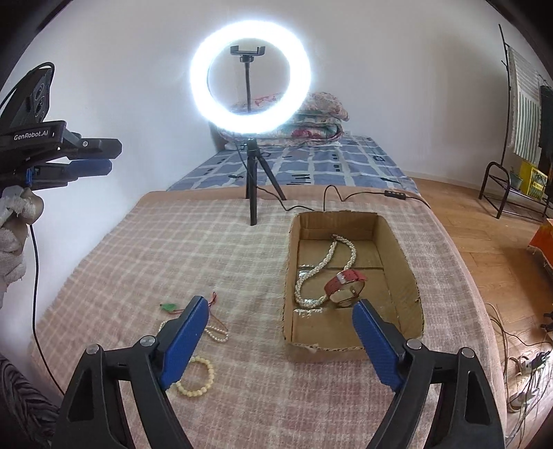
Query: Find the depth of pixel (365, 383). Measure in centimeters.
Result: 20cm
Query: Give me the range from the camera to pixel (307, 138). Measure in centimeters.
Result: 111cm
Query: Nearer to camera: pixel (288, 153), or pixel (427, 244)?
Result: pixel (427, 244)
